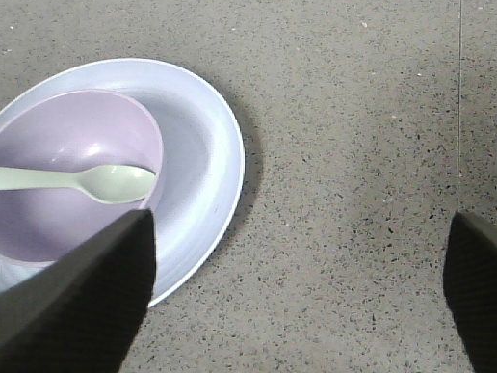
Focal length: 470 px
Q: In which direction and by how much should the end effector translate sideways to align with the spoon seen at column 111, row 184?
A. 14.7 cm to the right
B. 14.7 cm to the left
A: B. 14.7 cm to the left
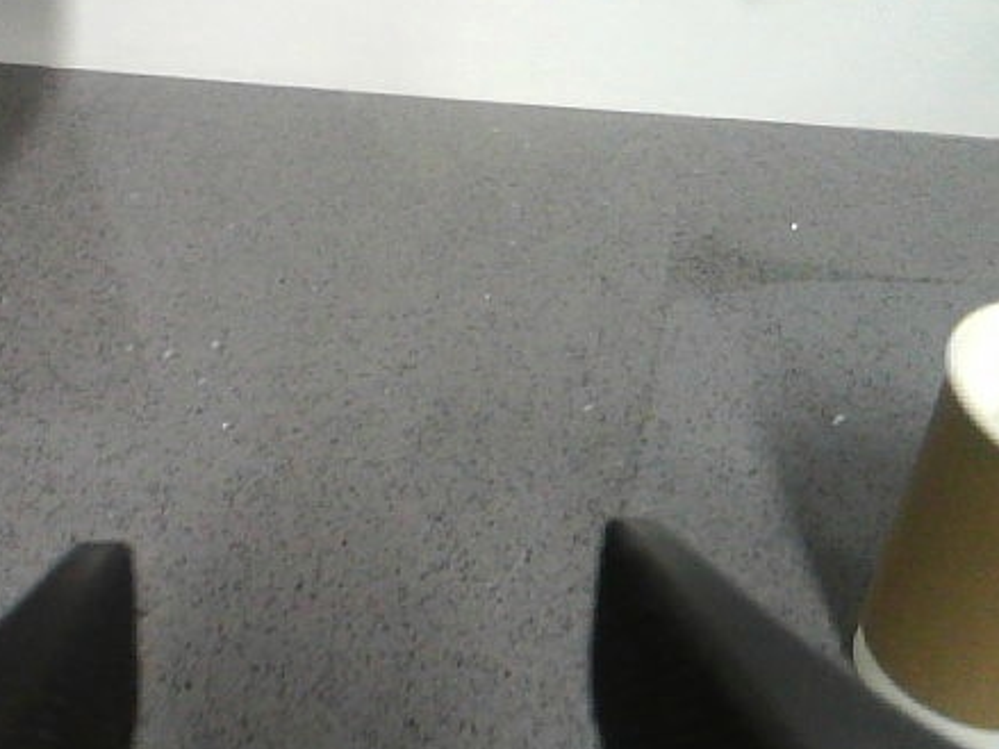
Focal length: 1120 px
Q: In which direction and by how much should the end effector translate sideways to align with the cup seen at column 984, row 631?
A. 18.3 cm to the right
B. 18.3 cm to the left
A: A. 18.3 cm to the right
